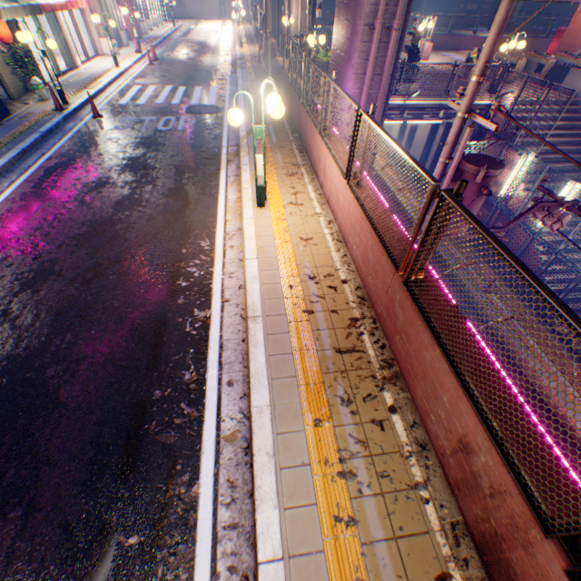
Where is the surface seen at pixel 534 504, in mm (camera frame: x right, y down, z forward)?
(1661, 1457, 1979)

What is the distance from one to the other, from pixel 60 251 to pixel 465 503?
7.36 metres

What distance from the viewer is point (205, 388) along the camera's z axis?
3850mm

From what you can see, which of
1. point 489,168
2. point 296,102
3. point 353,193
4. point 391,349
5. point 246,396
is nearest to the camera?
point 246,396

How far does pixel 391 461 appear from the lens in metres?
3.14

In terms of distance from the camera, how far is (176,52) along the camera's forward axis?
871 inches

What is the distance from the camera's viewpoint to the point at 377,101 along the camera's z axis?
9.62m

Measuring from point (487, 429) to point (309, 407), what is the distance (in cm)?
183

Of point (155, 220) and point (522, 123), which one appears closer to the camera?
point (155, 220)

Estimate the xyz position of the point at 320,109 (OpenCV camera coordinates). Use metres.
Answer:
(0.68, -4.05, 6.50)

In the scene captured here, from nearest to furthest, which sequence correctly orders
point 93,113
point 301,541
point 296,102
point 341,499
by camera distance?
point 301,541, point 341,499, point 296,102, point 93,113

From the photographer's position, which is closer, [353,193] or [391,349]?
[391,349]

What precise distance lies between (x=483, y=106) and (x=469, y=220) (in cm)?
1685

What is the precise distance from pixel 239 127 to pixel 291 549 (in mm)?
11953

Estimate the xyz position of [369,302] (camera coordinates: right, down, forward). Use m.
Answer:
(1.28, 0.20, 4.67)

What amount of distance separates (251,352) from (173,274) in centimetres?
238

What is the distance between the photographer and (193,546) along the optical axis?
9.09ft

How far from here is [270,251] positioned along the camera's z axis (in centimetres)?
557

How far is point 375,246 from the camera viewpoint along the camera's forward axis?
4312 millimetres

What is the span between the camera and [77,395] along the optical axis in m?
3.73

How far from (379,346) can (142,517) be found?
334cm

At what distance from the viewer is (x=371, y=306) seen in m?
4.62

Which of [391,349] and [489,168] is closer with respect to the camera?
[391,349]
